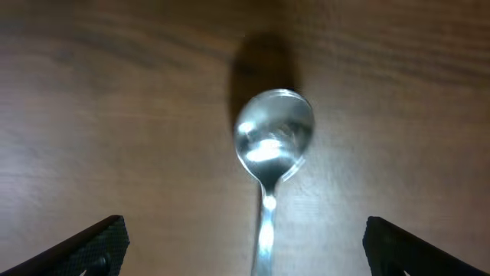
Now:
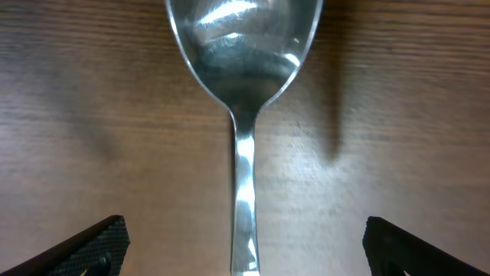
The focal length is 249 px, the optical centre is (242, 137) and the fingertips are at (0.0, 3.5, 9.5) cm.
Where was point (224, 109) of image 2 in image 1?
[256, 180]
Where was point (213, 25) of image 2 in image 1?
[257, 138]
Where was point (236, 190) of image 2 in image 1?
[259, 230]
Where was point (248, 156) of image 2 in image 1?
[269, 209]
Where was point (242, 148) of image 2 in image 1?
[266, 203]
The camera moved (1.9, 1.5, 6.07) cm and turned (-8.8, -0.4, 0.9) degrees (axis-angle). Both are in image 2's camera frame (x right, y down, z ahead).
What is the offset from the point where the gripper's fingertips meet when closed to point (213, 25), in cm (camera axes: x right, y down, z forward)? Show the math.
In image 1: (257, 138)
Lens distortion: small
Without the rotation = (257, 138) rotated by (8.8, 0.4, -0.9) degrees = (259, 99)
Parallax in y = 99 - 25 = 74 px
Pixels from centre = 99 - 137 = -38 px
Depth = (focal length * move down - pixels from centre * move ahead) / parallax = (249 * 1.5 - (-38) * 6.07) / 74 = (373.5 - (-230.66)) / 74 = 604.16 / 74 = 8.2 cm
Right of the camera = (x - centre x) * depth / focal length = (213 - 242) * 8.2 / 249 = -1.0 cm
Down from the camera = (y - centre y) * depth / focal length = (25 - 137) * 8.2 / 249 = -3.7 cm
Offset = (right, down, depth) - fingertips = (-1.0, -3.7, 8.2) - (0.0, 3.5, 9.5) = (-1.0, -7.2, -1.3) cm
If I closed now, would that point be between the fingertips? no
